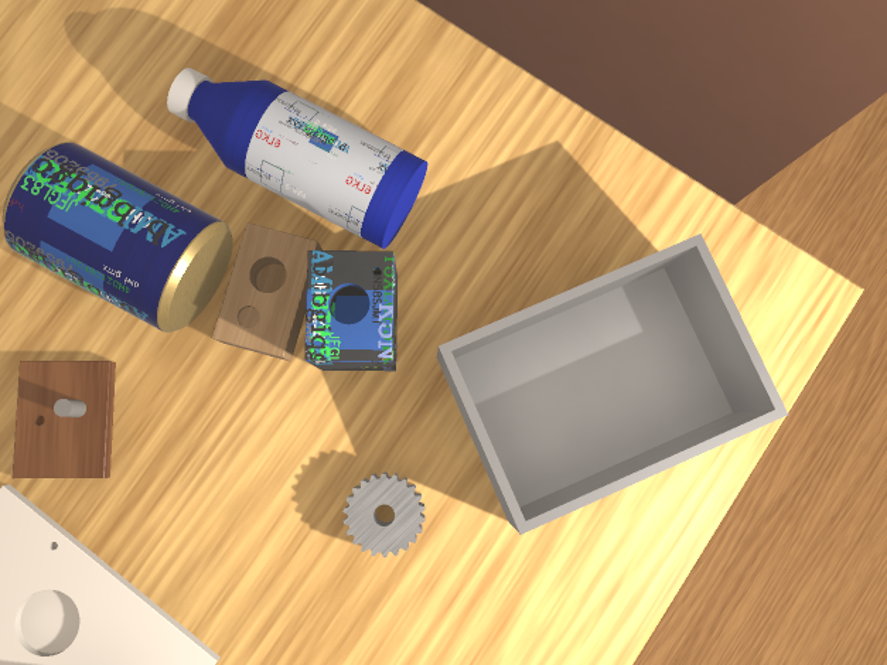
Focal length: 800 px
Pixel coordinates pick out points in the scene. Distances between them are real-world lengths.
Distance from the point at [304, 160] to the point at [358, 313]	9.4 centimetres
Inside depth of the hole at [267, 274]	2.1 centimetres
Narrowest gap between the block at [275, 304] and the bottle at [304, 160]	1.5 centimetres
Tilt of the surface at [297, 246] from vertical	90 degrees
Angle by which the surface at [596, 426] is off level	0 degrees
